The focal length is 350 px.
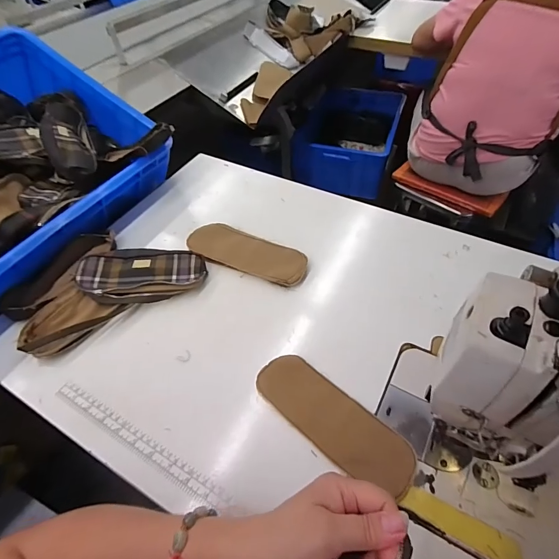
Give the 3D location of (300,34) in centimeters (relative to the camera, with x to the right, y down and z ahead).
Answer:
(7.1, -83.3, 119.7)

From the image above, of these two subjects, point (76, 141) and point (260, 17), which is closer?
point (76, 141)

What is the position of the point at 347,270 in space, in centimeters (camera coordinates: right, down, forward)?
(10.2, -1.4, 52.9)

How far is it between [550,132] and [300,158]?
73.5 cm

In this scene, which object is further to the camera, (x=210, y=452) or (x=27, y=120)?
(x=27, y=120)

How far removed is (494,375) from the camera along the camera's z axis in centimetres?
21.4

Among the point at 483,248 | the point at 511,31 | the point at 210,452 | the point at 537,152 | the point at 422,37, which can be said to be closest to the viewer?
the point at 210,452

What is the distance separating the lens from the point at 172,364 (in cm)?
44.7

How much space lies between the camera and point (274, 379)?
1.389ft

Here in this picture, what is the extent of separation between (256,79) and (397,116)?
22.21 inches

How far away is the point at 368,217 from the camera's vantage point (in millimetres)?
584

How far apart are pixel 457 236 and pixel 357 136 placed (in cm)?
107.5

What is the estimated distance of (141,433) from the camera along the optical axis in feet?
1.30

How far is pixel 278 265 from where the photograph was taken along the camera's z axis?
1.756 ft

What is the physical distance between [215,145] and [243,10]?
1.693 feet

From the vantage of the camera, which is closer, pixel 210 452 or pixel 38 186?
pixel 210 452

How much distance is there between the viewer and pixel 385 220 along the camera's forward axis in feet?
1.92

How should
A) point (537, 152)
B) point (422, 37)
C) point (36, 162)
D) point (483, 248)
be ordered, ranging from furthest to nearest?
point (422, 37) > point (537, 152) > point (36, 162) > point (483, 248)

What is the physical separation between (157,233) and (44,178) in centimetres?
22.2

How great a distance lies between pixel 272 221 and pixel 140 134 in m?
0.31

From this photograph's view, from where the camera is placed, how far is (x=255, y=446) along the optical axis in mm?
384

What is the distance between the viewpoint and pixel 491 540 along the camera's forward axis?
32.3 cm

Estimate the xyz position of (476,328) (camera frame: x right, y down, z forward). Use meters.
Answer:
(0.122, 0.030, 0.218)
